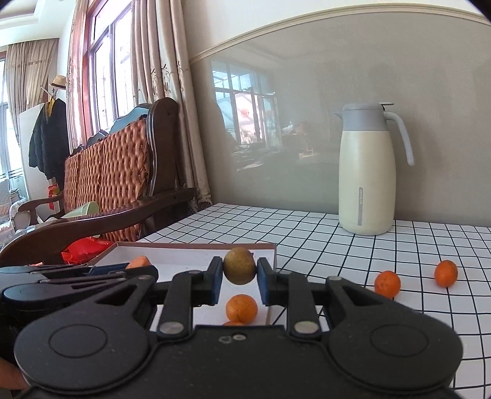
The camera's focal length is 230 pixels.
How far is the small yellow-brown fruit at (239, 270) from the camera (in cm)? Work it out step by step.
Real size ~ 2.3 cm
Edge pixels: (233, 248), (244, 284)
Apparent size = sqrt((244 - 233)**2 + (284 - 248)**2) = 38 px
Depth = focal length * real size / apparent size = 230 * 2.3 / 38 = 13.9 cm
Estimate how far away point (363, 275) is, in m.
0.310
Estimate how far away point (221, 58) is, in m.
0.644
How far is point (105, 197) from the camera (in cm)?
92.1
